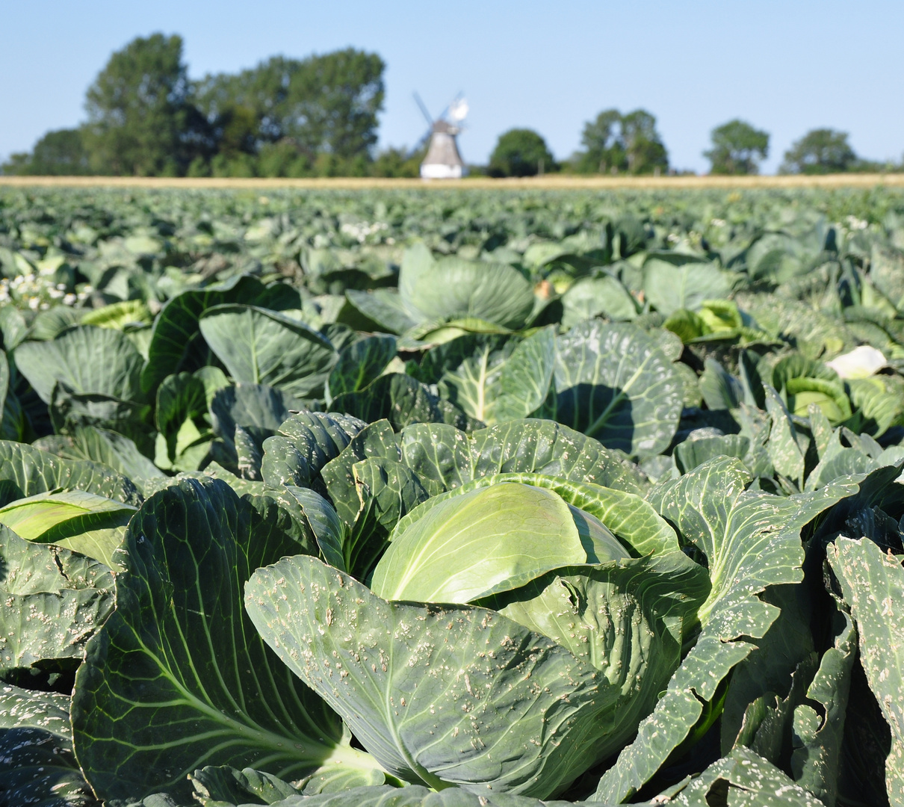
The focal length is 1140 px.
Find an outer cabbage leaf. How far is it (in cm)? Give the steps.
Location: (444, 682)
Edge pixels: (246, 607), (618, 743)
Size in pixels = sqrt((618 - 246)**2 + (743 - 607)**2) = 396 px
Physical size ~ 33.0 cm
Distance from the camera = focal length * physical size / size in pixels = 1140 * 33.0 / 396 = 95.0 cm
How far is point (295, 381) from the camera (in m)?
0.98
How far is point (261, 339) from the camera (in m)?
0.98
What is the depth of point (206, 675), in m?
0.95
